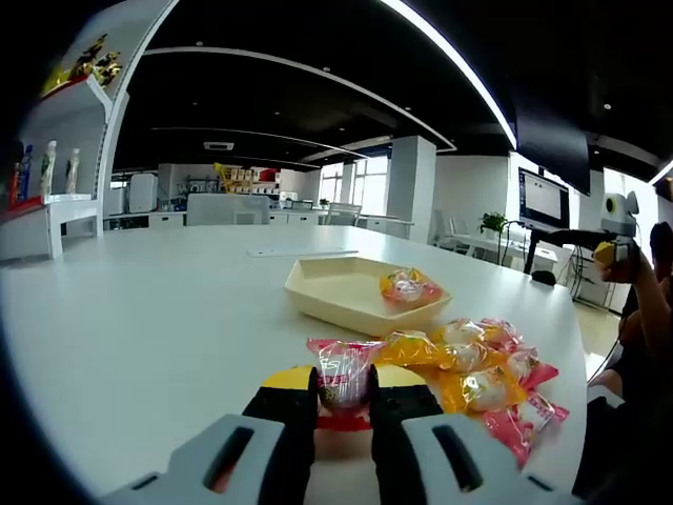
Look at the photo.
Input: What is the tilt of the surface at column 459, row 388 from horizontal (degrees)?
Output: 11 degrees
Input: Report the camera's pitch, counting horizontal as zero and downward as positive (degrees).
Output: 12 degrees
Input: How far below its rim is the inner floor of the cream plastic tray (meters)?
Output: 0.029 meters
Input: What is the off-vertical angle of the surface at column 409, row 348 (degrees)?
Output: 71 degrees
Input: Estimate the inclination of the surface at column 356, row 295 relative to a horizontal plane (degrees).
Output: 2 degrees
